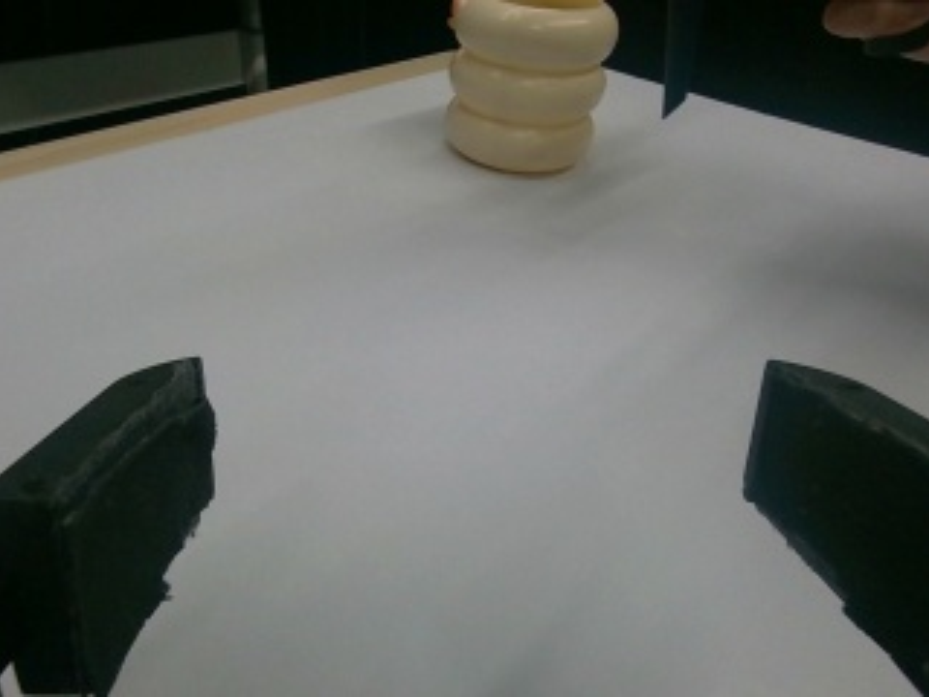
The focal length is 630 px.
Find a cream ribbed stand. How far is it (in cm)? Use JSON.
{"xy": [529, 79], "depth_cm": 37.8}
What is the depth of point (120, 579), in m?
0.068
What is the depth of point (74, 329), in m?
0.269
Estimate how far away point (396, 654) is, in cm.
17.5
